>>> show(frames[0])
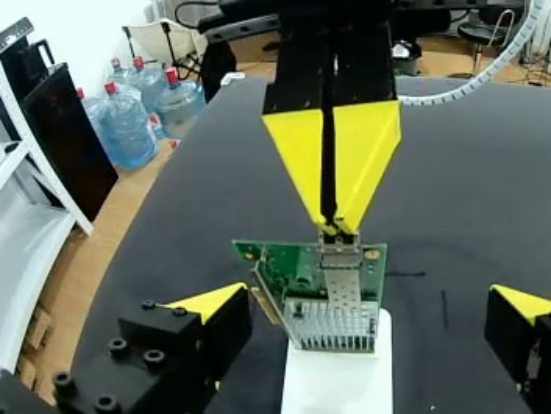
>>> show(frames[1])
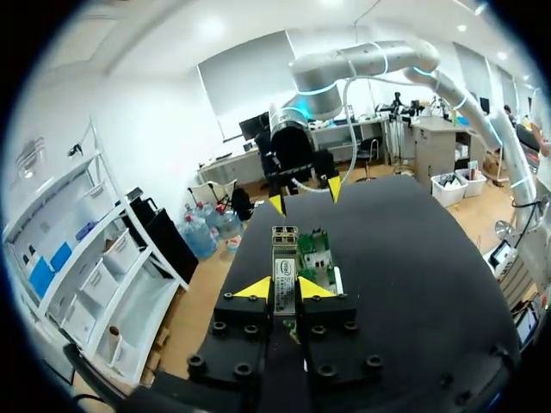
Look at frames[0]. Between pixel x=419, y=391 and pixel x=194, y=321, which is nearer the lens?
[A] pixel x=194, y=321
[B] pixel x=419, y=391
A

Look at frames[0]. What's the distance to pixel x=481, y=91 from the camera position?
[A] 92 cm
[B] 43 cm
B

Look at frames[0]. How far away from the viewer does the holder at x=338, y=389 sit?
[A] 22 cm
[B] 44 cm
A

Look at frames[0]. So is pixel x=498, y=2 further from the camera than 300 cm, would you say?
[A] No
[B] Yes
A

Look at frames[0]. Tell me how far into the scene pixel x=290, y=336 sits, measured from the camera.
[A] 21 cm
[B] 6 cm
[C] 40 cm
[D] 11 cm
A

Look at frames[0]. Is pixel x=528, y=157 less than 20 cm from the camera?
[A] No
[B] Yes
A

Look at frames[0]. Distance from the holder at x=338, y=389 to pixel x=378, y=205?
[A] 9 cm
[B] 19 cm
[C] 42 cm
B

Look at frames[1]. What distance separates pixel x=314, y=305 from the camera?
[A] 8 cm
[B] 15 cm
A

